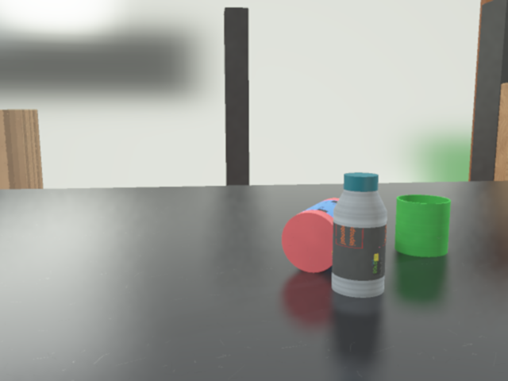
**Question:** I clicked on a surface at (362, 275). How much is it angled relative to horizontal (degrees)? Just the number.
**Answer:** 90

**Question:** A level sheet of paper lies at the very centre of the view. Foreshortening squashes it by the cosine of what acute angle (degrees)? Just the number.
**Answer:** 81

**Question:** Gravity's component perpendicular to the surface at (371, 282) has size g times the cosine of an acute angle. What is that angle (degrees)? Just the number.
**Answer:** 89

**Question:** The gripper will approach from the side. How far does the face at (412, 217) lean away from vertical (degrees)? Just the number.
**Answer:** 0

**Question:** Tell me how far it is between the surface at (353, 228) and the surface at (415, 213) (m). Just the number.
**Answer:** 0.152

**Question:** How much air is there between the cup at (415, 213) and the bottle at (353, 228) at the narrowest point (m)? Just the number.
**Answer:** 0.105

